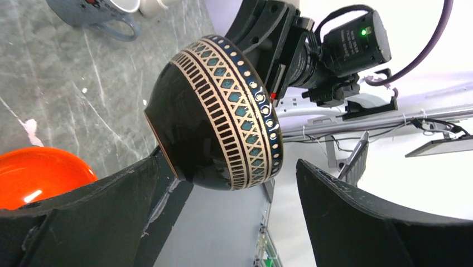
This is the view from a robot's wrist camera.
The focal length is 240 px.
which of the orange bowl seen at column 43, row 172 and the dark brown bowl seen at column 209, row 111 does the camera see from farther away orange bowl
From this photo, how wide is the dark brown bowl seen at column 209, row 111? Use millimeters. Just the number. 69
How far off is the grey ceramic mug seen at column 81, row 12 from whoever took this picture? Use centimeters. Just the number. 27.5
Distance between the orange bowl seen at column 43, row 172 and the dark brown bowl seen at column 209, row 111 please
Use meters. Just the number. 0.194
